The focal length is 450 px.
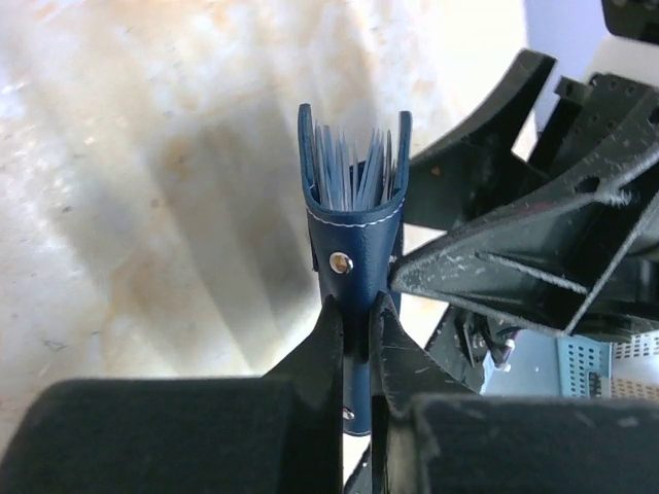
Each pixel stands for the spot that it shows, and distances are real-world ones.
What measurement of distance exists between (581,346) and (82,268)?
75.8 cm

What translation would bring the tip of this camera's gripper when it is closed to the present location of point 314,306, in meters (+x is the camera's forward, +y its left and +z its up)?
(0.083, 0.018, -0.011)

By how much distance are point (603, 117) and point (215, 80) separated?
160 millimetres

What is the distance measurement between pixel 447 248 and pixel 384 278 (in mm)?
45

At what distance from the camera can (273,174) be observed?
0.204 metres

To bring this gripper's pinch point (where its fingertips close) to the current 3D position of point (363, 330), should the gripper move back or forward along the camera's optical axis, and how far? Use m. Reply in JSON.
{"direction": "back", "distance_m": 0.040}

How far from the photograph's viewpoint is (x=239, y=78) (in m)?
0.186

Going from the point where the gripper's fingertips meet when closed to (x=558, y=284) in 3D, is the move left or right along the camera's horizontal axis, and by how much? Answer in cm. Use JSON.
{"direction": "right", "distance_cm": 8.3}

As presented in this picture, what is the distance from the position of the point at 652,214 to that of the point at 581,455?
0.537ft

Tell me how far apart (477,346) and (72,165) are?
1.159ft

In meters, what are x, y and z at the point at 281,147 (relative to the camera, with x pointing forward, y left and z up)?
(0.208, 0.022, 0.046)

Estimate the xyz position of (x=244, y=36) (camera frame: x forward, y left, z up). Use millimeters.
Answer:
(187, 35, 87)

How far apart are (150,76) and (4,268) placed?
0.248ft

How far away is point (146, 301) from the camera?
159 mm

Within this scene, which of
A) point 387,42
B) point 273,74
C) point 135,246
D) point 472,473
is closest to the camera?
point 472,473

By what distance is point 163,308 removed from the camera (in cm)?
16.4

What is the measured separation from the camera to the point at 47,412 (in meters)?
0.035

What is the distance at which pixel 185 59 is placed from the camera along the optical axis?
0.545 feet

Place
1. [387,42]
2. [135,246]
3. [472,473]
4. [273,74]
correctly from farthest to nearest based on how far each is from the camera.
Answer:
[387,42] → [273,74] → [135,246] → [472,473]

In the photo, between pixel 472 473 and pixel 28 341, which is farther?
pixel 28 341

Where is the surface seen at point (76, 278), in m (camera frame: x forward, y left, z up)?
(0.141, 0.077, -0.010)

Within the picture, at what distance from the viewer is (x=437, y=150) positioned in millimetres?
218

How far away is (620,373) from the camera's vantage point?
2.185 ft

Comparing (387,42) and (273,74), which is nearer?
(273,74)

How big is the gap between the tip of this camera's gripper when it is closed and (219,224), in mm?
70

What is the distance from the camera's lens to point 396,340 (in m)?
0.102
